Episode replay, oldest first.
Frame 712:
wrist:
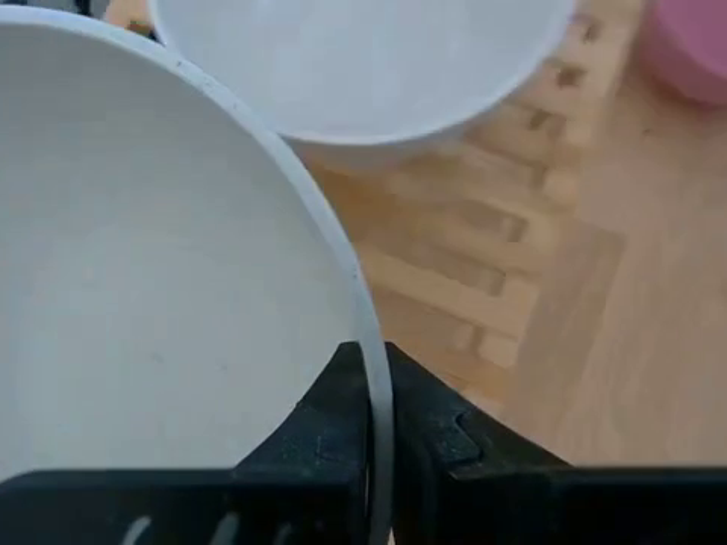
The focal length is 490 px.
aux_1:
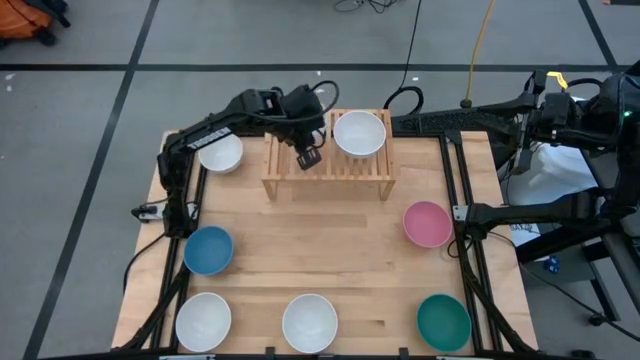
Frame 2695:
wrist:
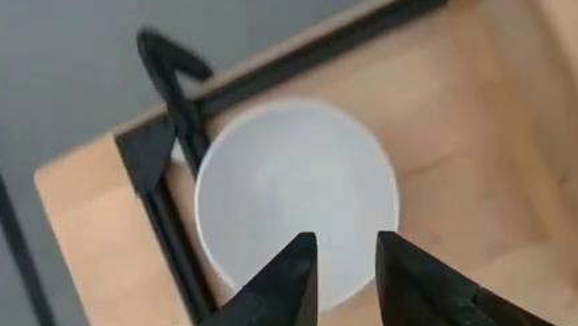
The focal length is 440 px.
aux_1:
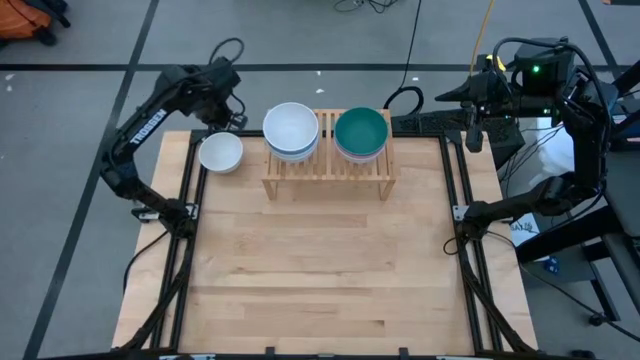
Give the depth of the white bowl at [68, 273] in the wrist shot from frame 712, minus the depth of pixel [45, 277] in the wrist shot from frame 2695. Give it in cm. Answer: -133.0 cm
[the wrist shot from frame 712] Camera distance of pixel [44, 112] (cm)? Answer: 10.7 cm
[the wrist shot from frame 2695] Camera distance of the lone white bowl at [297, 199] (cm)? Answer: 36.6 cm
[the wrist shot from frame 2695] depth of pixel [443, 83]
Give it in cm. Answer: 35.8 cm
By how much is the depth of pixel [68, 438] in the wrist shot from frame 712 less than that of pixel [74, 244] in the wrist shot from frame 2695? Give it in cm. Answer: 30.0 cm
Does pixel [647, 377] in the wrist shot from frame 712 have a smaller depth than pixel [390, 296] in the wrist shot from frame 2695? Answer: no
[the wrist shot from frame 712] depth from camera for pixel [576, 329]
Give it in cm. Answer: 37.9 cm
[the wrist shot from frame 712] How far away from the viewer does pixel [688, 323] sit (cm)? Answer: 38.0 cm
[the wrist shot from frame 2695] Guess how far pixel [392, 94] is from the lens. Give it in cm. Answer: 36.9 cm
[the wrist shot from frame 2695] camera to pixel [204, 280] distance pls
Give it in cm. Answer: 40.0 cm
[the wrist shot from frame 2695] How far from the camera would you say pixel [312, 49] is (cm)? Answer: 37.9 cm
